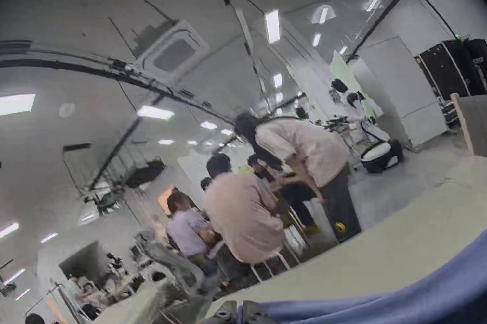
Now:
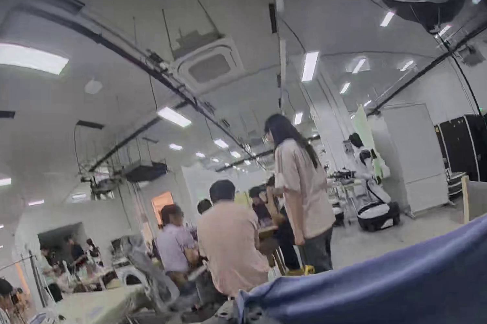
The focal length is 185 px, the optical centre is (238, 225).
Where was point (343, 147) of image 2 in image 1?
[329, 97]
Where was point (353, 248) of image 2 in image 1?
[365, 192]
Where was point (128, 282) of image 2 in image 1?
[154, 279]
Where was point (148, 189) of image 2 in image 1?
[151, 189]
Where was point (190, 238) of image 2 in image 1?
[200, 219]
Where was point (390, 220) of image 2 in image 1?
[395, 158]
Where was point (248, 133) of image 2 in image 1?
[233, 109]
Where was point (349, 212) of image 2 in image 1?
[353, 159]
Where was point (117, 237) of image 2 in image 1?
[134, 243]
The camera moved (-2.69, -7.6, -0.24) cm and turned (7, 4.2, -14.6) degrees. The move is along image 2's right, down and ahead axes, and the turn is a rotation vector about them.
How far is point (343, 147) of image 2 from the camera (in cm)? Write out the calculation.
Same point in image 1: (329, 97)
Lens distortion: too large to triangulate
Depth ~ 440.9 cm
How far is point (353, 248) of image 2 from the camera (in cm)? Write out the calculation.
Same point in image 1: (365, 192)
Lens distortion: too large to triangulate
Depth ~ 221.0 cm
